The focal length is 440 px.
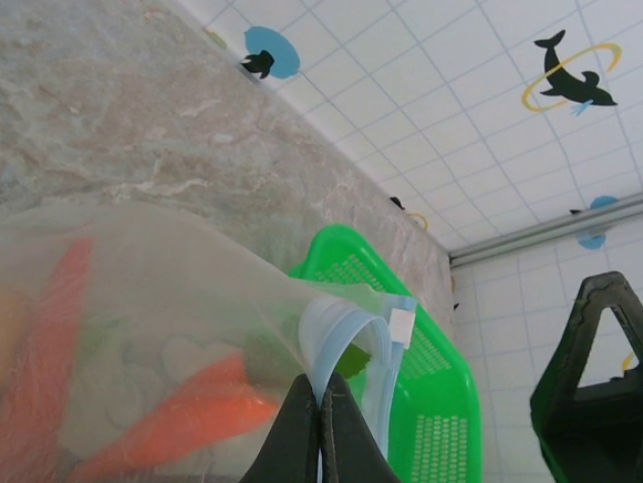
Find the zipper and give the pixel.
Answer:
(344, 336)

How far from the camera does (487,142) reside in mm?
728

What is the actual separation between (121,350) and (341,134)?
53.0cm

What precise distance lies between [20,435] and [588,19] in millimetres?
713

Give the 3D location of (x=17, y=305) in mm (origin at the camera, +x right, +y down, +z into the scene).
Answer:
(-207, 43, 287)

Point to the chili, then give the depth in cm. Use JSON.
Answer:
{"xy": [51, 317], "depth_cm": 29.2}

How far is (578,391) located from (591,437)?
2.0 centimetres

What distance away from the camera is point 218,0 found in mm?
548

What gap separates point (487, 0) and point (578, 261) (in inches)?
21.74

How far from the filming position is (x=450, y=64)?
24.00 inches

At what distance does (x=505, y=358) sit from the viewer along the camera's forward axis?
0.861 metres

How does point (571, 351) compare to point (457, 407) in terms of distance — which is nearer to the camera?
point (571, 351)

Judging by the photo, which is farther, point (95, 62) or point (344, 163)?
point (344, 163)

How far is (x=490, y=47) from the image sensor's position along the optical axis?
58.4cm

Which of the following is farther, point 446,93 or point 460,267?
point 460,267

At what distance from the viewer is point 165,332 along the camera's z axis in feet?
0.961

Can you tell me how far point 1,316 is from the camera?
0.278 meters

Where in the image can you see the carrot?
(187, 411)

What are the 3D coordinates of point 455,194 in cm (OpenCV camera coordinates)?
(25.9, -9.1, 84.5)

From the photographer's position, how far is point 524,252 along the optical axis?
3.067 feet
